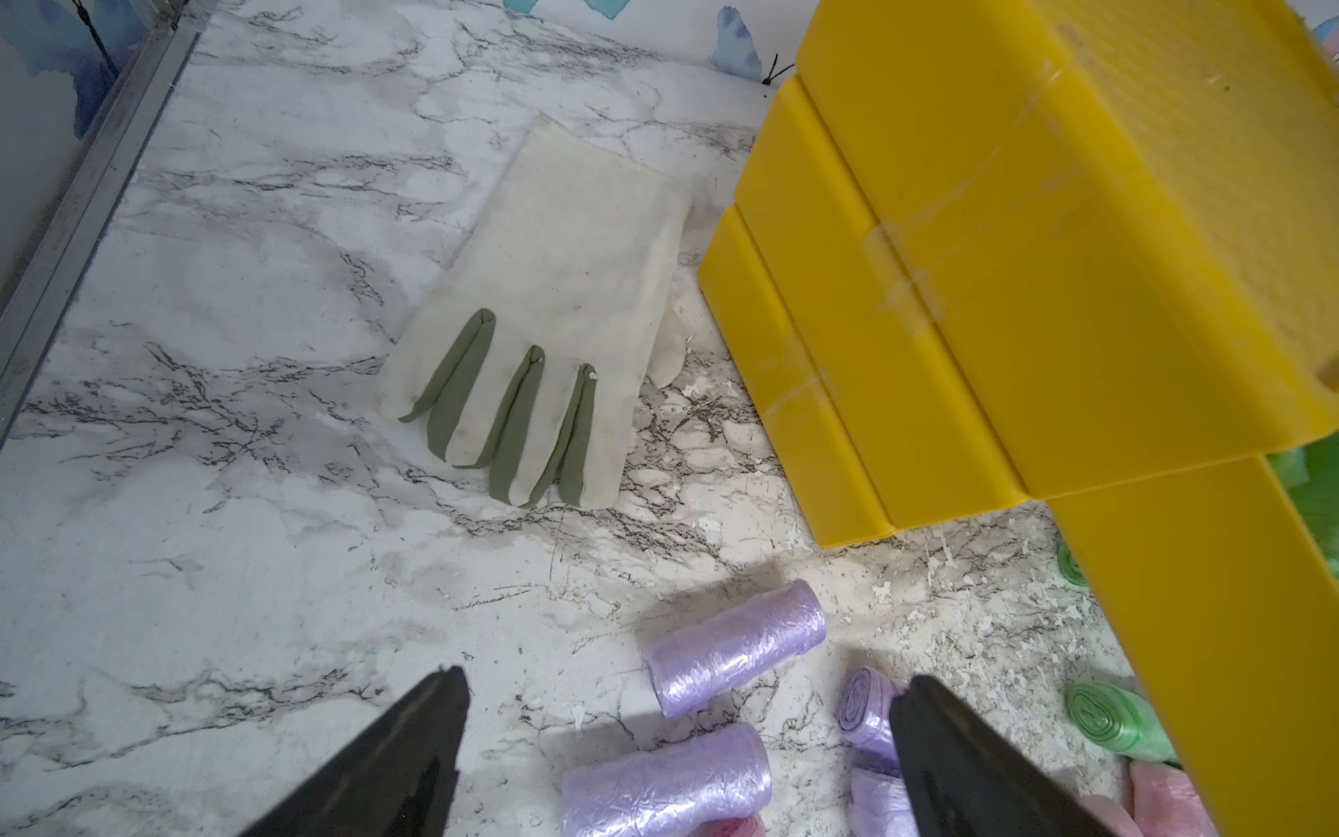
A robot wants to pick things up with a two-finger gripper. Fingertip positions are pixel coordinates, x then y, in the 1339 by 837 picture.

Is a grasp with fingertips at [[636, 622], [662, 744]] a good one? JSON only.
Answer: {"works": false, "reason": "off_balance"}

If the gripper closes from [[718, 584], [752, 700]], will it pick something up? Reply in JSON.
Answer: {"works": true}

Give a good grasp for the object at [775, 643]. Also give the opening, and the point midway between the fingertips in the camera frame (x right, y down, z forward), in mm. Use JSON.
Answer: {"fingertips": [[712, 590], [748, 700]], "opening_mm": 58, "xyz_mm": [31, 117, 270]}

